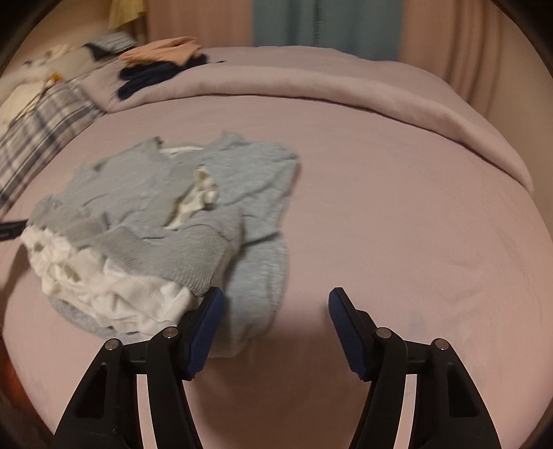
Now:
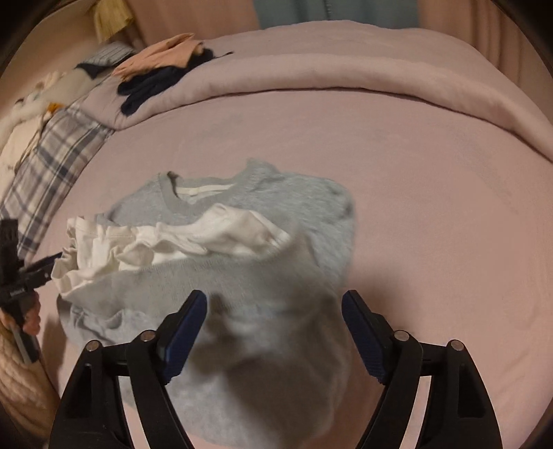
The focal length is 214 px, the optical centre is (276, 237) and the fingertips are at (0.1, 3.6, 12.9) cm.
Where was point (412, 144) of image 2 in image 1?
[354, 136]
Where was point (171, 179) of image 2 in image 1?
[157, 143]
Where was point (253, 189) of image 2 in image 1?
[224, 148]
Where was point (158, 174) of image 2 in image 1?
[146, 139]
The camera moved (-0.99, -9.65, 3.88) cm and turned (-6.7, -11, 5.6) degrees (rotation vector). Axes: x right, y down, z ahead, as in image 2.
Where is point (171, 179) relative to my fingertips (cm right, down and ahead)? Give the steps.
Same point in image 1: (157, 143)
Lens distortion: too large to triangulate
Estimated depth ≈ 27.0 cm
Right of the camera ≈ -15.1 cm
Down from the camera ≈ -8.3 cm
Offset = (right, down, depth) - fingertips = (-15.1, -8.3, 27.0) - (0.1, 3.6, 12.9) = (-15.2, -11.9, 14.1) cm
Between the fingers? no
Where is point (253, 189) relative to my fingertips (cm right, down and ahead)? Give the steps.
Same point in image 1: (224, 148)
Lens distortion: too large to triangulate
Estimated depth ≈ 22.4 cm
Right of the camera = (x - centre x) × depth / focal length = (253 - 276) × 22.4 / 214 = -2.4 cm
Down from the camera = (y - centre y) × depth / focal length = (189 - 237) × 22.4 / 214 = -5.0 cm
Offset = (right, down, depth) - fingertips = (-2.4, -5.0, 22.4) - (0.1, 3.6, 12.9) = (-2.5, -8.6, 9.5) cm
Between the fingers? no
